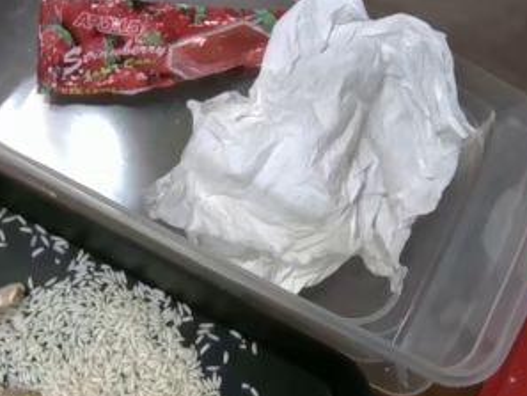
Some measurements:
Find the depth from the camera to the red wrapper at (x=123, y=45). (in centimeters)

about 30.1 centimeters

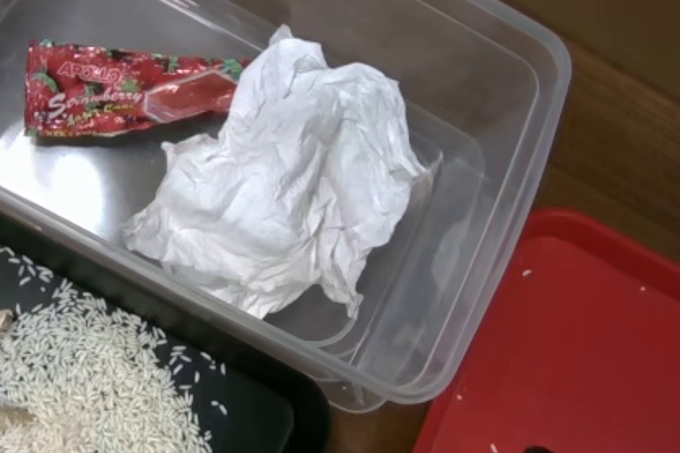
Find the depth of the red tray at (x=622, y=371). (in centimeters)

about 32.0 centimeters

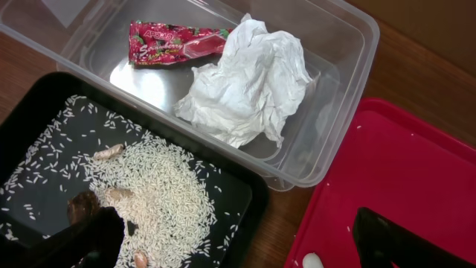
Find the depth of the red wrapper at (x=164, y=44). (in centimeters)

about 30.3 centimeters

